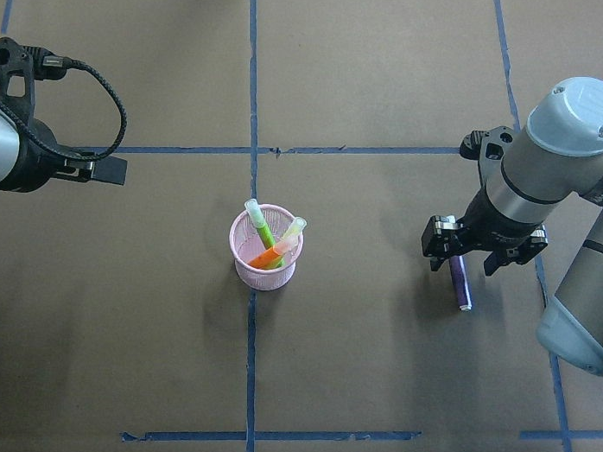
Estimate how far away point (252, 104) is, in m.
0.93
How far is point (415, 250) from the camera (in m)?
0.84
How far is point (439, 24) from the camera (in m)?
0.98
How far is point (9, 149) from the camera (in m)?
0.52
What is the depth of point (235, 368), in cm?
78.4
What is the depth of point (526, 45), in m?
0.97
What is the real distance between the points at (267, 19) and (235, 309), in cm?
47.8
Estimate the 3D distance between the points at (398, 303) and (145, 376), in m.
0.35
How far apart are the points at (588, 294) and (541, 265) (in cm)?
29.4
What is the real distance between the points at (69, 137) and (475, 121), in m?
0.61
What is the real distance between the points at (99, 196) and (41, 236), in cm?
9.7
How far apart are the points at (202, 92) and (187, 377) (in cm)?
42.9
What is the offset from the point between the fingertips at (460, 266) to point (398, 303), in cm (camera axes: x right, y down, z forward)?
-8.2, 5.1, 0.3
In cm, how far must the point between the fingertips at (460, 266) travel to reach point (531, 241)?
10.6
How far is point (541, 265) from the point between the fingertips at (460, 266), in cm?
11.9
